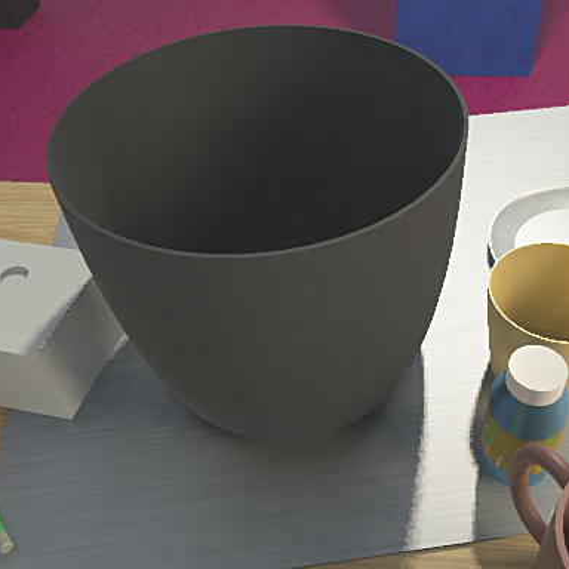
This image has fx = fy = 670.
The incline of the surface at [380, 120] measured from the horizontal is 87°.
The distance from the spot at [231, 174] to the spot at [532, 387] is 282 millimeters.
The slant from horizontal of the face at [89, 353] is 90°.
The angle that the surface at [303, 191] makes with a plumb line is 11°.
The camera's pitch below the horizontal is 45°.
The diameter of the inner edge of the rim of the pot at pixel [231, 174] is 220 millimeters.
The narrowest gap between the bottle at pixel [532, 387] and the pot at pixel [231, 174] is 51 millimeters.
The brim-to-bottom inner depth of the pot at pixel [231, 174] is 170 millimeters.
